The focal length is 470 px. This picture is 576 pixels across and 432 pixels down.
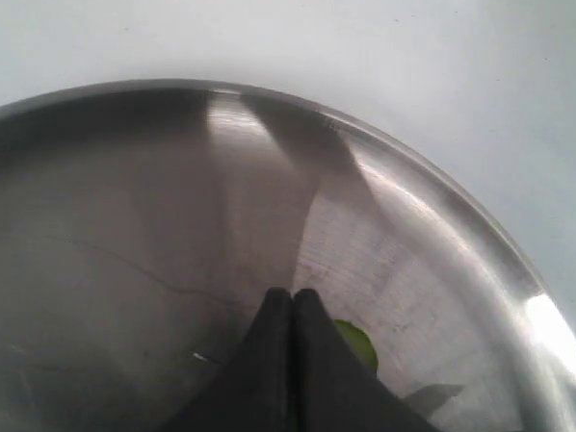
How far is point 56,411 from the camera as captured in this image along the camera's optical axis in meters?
0.120

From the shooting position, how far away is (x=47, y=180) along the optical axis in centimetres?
13.4

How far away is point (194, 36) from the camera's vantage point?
0.580 ft

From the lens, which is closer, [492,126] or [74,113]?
[74,113]

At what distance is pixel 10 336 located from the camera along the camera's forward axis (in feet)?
0.398

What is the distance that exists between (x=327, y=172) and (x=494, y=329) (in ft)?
0.276

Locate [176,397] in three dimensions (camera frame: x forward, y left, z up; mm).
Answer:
(132, 30, -49)

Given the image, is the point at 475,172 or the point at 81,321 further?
the point at 475,172

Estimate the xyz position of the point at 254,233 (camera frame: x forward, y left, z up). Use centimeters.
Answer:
(15.5, 1.1, -0.6)

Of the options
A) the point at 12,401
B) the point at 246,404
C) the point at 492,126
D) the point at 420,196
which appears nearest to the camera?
the point at 246,404

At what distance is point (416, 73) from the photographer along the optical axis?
0.216 m

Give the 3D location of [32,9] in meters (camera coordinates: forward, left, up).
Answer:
(0.156, 0.085, 0.069)

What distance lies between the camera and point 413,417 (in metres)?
0.068

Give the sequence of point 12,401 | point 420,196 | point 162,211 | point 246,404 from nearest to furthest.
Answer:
point 246,404, point 12,401, point 162,211, point 420,196

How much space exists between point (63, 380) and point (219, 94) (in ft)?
0.310

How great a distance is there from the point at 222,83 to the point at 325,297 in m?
0.084

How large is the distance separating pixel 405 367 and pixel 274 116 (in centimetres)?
9.5

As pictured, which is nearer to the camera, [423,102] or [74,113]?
[74,113]

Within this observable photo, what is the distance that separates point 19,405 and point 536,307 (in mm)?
174

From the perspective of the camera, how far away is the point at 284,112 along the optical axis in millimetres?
164

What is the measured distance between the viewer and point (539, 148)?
23.0 cm

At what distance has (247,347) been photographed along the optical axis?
88 mm
